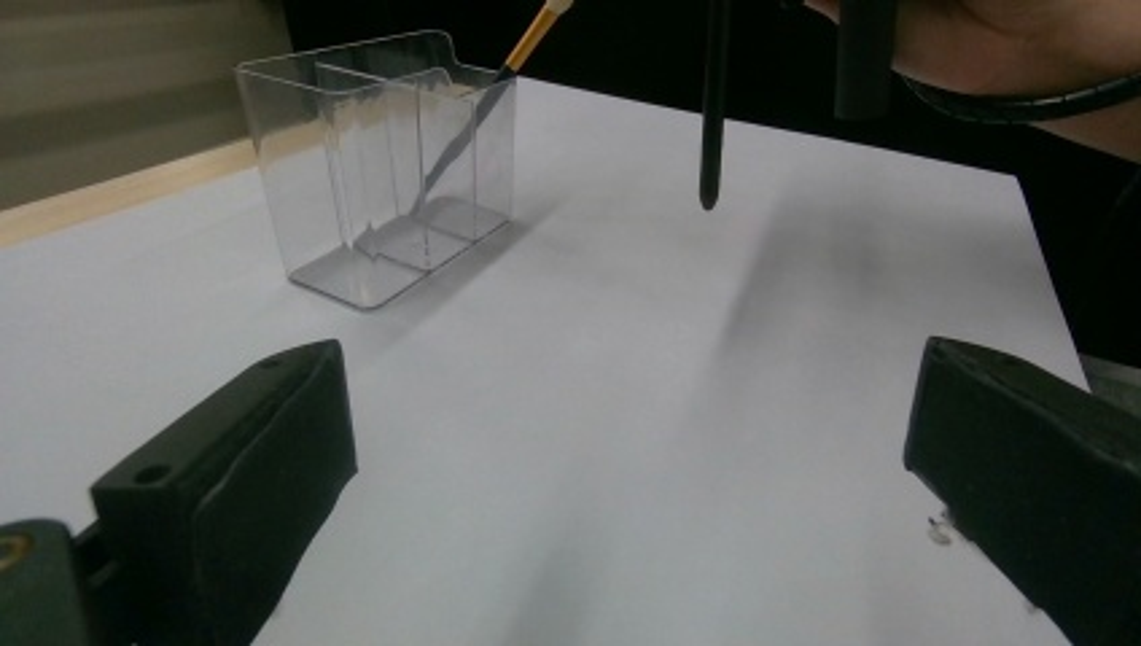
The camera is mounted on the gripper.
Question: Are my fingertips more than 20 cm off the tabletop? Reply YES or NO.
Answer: NO

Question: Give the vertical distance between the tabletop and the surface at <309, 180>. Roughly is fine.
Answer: 6 cm

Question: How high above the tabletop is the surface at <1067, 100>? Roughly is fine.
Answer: 11 cm

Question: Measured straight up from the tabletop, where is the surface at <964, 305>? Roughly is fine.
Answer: 0 cm

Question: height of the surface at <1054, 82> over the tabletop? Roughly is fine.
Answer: 11 cm

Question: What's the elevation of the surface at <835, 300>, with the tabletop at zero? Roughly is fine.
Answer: 0 cm

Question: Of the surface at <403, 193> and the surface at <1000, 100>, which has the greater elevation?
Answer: the surface at <1000, 100>

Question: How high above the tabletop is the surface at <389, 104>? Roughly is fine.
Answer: 9 cm

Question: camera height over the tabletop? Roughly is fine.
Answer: 16 cm

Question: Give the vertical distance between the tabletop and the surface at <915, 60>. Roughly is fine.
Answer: 12 cm

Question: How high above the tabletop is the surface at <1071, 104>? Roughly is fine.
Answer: 11 cm

